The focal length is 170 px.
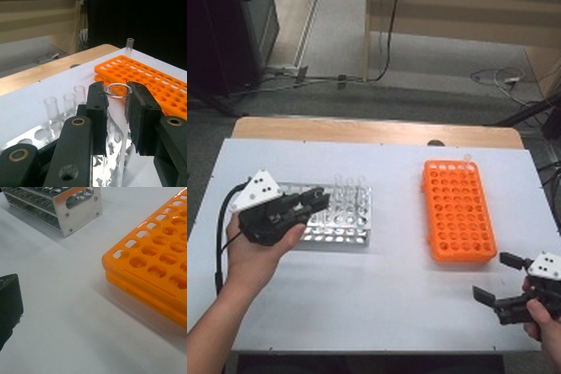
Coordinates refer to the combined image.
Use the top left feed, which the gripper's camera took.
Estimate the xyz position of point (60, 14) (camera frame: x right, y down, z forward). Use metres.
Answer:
(-0.319, -0.765, 1.640)

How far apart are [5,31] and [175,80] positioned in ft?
4.712

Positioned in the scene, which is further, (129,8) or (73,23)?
(73,23)

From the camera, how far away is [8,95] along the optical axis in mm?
380

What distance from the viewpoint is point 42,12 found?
4.999ft

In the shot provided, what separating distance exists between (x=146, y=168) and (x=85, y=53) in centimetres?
47.3

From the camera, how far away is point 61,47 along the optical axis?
209.6 cm

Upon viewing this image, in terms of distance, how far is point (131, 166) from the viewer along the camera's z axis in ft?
0.878

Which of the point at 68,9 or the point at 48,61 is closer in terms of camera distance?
the point at 68,9

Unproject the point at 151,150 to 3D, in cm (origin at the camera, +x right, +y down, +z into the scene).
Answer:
(2.9, 2.9, 8.4)

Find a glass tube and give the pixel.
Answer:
(117, 90)

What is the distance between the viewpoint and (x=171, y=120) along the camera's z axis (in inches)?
2.94

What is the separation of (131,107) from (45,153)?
52mm

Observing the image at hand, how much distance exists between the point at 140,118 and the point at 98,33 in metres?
1.493

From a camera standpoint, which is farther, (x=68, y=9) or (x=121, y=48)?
(x=68, y=9)

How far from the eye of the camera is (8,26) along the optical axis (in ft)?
4.579

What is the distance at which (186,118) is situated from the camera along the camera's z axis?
0.985 ft

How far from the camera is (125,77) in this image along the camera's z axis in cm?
38.8
